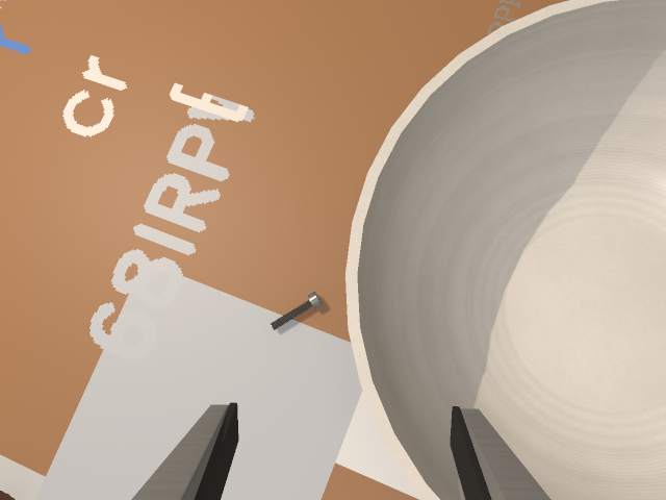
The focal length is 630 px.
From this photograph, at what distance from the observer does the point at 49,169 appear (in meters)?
0.242

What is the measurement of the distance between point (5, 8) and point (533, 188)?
0.224 meters

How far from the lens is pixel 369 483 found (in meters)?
0.203

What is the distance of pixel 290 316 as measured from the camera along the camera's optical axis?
214 mm

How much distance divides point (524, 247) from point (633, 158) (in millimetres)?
45

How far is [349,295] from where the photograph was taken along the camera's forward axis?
0.156 m

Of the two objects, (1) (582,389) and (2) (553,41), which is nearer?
(2) (553,41)

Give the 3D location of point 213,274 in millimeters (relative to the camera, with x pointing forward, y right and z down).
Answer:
(225, -43, 9)

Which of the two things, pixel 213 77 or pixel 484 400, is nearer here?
pixel 484 400

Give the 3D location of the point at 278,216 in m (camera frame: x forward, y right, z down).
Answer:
(0.226, -0.020, -0.012)

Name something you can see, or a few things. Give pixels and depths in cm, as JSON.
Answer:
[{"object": "bolt", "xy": [298, 310], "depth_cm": 21.4}, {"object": "bowl", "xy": [524, 256], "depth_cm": 20.9}]

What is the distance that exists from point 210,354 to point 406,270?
3.03 inches

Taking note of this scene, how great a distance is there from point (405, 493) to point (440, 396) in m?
0.039

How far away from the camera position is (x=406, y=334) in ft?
0.608

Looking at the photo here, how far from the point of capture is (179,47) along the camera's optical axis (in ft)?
0.809

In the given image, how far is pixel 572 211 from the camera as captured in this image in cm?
21.0

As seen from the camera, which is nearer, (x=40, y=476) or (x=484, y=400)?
(x=484, y=400)

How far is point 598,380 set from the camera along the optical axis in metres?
0.198
